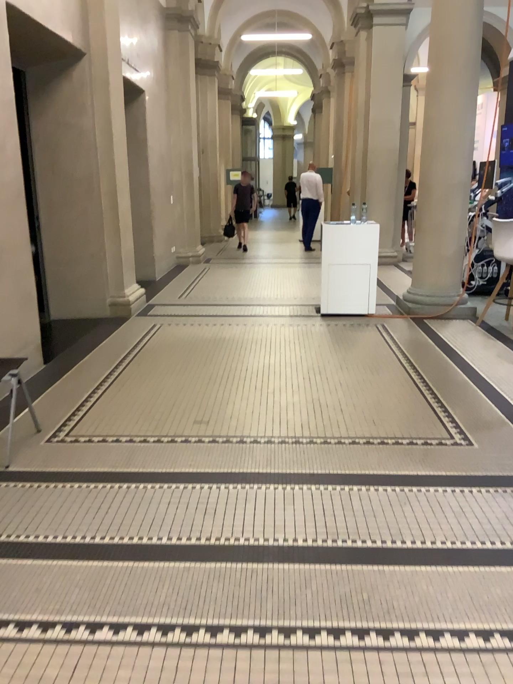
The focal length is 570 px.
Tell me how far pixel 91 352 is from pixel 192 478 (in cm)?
245

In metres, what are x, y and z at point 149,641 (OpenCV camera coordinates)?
(-0.34, 0.99, 1.84)

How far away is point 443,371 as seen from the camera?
444 cm

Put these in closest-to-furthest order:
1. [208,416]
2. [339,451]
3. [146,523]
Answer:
[146,523] → [339,451] → [208,416]

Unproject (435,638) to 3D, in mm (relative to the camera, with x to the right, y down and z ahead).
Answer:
(578, 976, 1835)

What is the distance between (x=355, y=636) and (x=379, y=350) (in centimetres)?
333

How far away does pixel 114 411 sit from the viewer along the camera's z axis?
3.73 metres

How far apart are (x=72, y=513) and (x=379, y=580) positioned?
136 cm

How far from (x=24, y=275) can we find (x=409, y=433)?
2.93 m

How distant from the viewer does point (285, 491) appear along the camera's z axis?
9.00ft

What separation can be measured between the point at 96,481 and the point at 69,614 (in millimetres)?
931

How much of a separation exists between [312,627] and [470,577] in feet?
2.18

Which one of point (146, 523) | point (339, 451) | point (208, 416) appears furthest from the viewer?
point (208, 416)

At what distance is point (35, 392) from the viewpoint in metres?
4.11

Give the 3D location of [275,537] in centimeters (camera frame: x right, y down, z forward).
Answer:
(8, 85, 239)

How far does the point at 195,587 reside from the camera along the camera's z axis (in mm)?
2086

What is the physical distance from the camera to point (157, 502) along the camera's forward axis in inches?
105

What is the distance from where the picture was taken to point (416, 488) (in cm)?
276

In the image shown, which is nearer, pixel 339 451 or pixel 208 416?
pixel 339 451

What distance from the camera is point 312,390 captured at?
4.09 meters

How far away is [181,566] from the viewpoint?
2.20 metres
